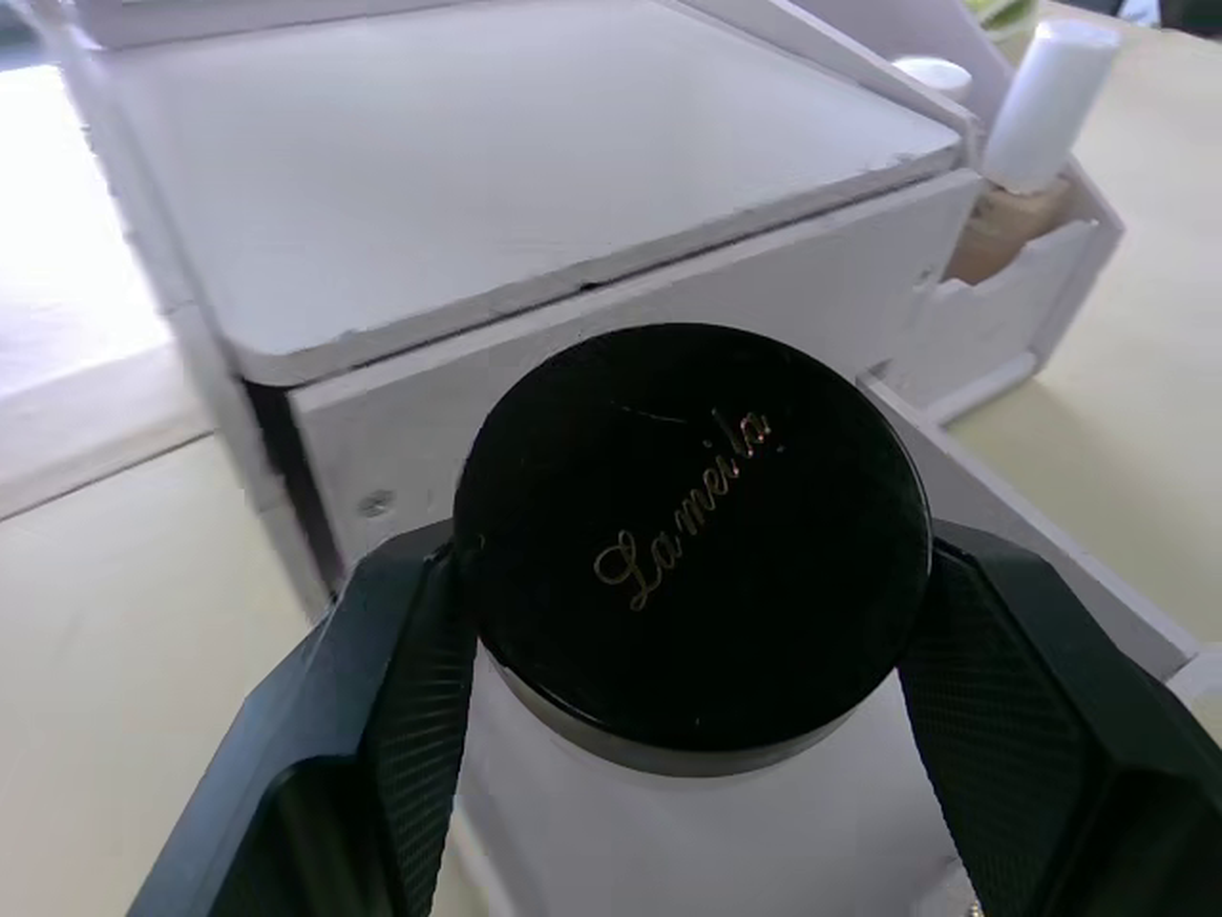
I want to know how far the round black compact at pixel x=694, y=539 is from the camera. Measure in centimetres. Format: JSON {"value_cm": 7.9}
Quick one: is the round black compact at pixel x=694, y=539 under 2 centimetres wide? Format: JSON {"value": false}
